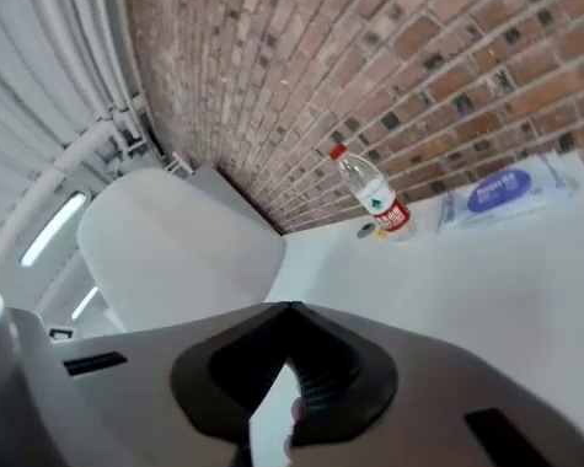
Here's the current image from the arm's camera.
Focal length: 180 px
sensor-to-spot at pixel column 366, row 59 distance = 29.9 cm
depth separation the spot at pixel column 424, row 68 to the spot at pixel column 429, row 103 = 5.3 cm
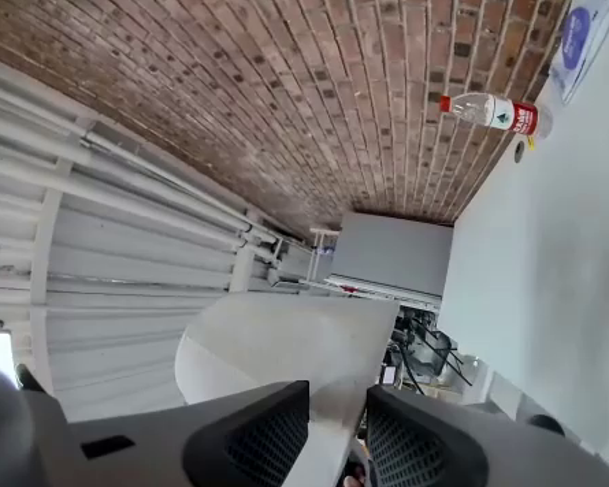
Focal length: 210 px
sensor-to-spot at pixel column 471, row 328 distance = 46.8 cm
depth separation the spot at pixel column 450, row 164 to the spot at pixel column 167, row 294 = 95.7 cm
